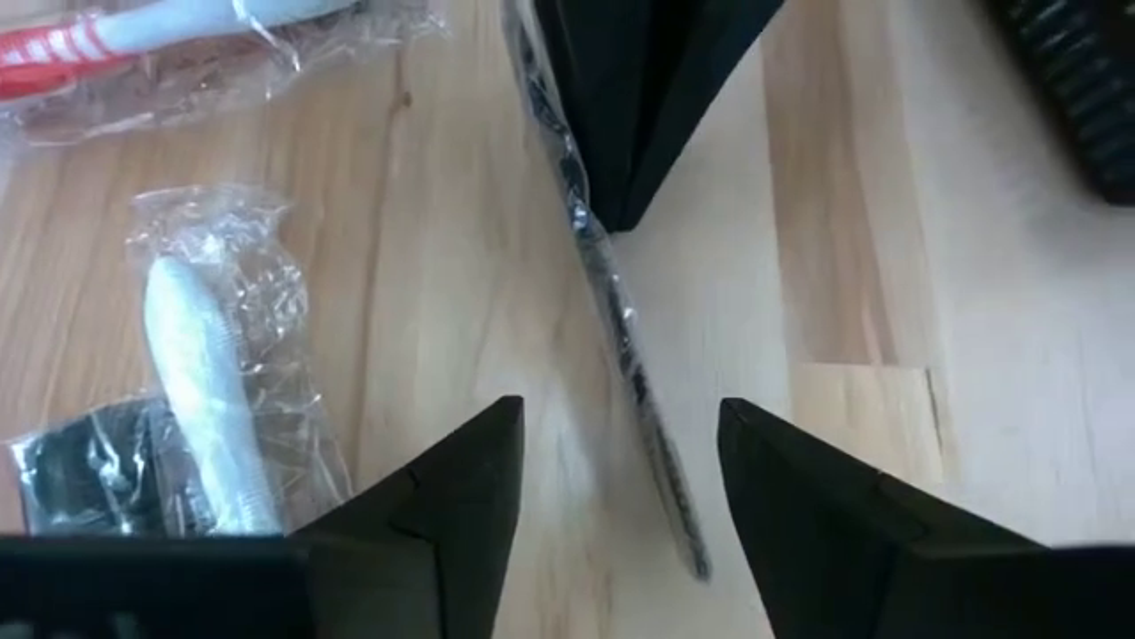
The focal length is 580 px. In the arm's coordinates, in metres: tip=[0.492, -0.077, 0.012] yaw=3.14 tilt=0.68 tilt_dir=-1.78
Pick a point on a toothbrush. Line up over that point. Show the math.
Toothbrush: pixel (190, 336)
Spot straight below the gripper: (602, 430)
Error right in the image ≈ -0.084 m
Error up in the image ≈ 0.016 m
Image right, in the arm's axes = (cos(yaw), sin(yaw)) = (cos(3.14), sin(3.14)) = (-1.000, 0.002)
Image up, in the arm's axes = (-sin(yaw), cos(yaw)) = (-0.002, -1.000)
Move = error right · image right + error up · image up = -0.084 · (-1.000, 0.002) + 0.016 · (-0.002, -1.000) = (0.084, -0.016) m
New position = tip + move = (0.492, -0.077) + (0.084, -0.016) = (0.576, -0.093) m
Distance to move = √(0.084² + (-0.016)²) = 0.086 m
Lined up already (within 0.02 m)? 0.086 ≥ 0.02, so no
